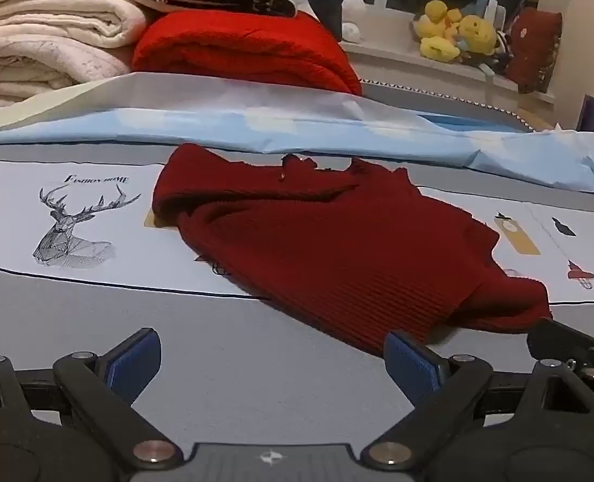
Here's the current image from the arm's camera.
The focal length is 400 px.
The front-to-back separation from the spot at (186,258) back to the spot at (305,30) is four hundred ten millimetres.
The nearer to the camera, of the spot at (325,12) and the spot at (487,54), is the spot at (325,12).
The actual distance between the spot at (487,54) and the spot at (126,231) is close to one thousand five hundred seventy-four millimetres.
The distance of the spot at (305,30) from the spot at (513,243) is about seven hundred eight millimetres.
